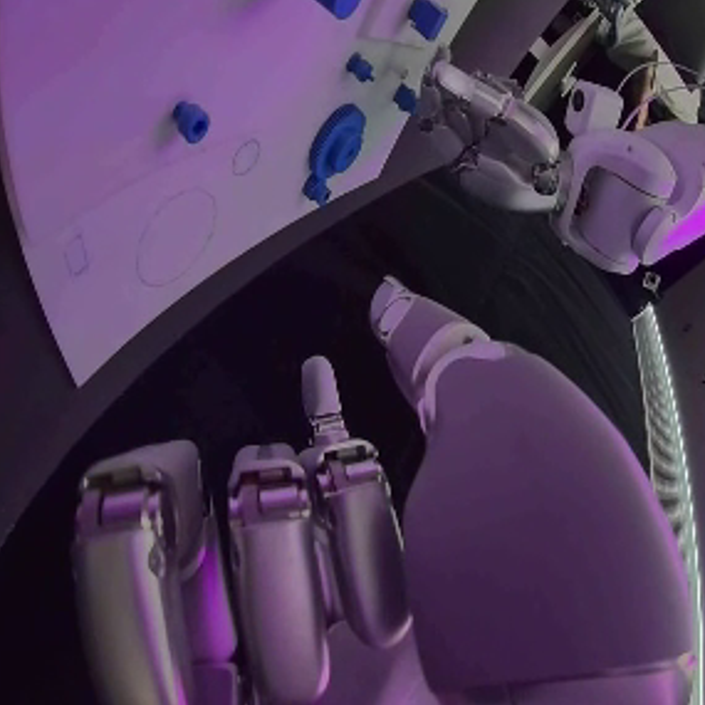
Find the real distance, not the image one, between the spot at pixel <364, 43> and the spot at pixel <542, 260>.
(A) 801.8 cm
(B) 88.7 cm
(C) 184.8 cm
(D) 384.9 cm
C
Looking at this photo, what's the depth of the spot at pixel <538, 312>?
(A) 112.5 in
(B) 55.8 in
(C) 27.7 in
B
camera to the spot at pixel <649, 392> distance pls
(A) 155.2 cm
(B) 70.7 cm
A
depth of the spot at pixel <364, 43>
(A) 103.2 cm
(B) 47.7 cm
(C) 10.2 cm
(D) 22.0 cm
D
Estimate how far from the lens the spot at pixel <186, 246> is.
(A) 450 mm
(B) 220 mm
B
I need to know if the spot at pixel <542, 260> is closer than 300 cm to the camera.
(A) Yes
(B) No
A
